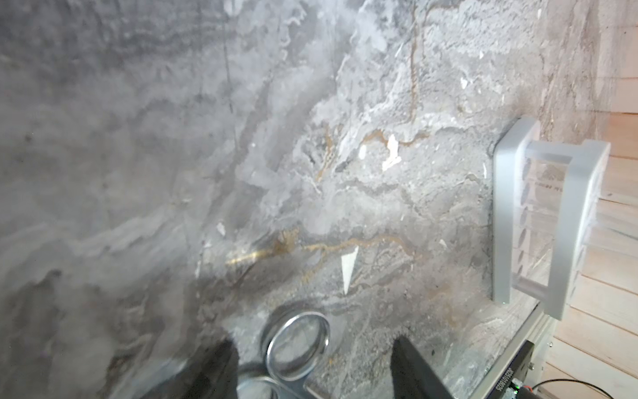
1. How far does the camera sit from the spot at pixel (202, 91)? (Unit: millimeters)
71 millimeters.
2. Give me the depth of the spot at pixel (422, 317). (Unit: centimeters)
19.0 centimeters.
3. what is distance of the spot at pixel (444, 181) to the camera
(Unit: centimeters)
16.2 centimeters.
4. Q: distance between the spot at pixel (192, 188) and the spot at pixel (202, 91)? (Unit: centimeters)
2.3 centimeters.
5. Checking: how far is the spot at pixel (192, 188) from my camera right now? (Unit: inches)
3.0 inches.
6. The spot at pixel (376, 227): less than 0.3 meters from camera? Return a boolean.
True
